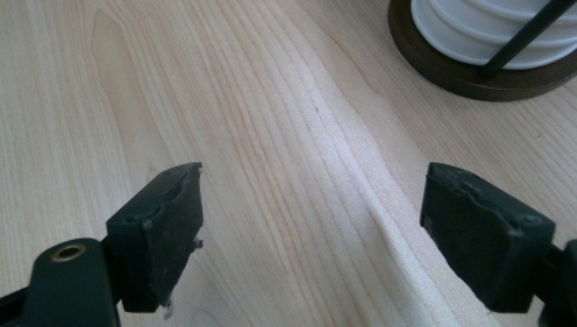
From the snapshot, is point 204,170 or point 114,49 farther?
point 114,49

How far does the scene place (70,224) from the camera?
15.3cm

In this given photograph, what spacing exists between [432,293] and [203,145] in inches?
5.15

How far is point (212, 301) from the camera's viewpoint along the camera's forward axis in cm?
13.4

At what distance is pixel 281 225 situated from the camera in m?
0.142

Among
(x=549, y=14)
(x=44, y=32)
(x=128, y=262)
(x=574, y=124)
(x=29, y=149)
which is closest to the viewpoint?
(x=128, y=262)

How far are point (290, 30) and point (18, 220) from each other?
184 millimetres

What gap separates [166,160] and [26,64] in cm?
12.6

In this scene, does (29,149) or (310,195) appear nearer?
(310,195)

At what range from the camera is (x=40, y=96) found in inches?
7.16

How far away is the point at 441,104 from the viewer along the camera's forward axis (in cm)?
15.5

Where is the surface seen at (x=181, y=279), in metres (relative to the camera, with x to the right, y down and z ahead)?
(-0.050, 0.055, 0.138)

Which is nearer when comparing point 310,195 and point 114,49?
point 310,195

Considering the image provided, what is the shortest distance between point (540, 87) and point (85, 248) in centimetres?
19.3

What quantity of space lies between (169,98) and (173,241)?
0.119 m

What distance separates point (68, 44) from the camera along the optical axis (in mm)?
194

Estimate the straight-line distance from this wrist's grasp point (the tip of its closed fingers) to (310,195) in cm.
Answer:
3.5

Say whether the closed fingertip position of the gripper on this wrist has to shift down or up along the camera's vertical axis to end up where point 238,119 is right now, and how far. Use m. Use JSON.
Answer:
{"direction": "up", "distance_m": 0.031}

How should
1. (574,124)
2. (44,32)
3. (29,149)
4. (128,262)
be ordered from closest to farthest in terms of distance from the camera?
(128,262) < (574,124) < (29,149) < (44,32)

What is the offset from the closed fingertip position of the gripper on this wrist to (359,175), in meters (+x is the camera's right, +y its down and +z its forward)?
(0.027, -0.001, 0.034)

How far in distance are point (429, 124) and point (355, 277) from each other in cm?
8.5

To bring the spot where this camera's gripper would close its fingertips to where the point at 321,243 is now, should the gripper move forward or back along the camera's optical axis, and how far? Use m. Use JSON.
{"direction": "forward", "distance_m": 0.026}

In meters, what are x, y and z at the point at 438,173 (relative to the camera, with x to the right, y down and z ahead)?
(0.044, 0.003, 0.085)

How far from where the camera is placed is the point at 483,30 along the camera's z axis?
5.02 inches

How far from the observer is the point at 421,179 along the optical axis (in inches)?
5.64

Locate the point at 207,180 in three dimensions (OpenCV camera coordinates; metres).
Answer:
(-0.042, 0.009, 0.153)

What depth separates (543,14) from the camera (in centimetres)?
10.8
